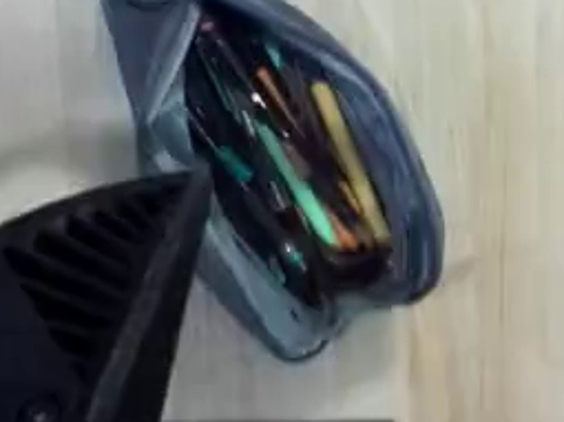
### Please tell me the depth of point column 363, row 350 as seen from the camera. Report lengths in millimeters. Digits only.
486

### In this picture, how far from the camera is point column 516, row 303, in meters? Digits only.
0.498

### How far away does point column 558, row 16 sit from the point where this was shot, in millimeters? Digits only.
473

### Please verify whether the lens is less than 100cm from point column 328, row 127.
Yep

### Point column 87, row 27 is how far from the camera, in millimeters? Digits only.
433

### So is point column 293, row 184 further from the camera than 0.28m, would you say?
Yep

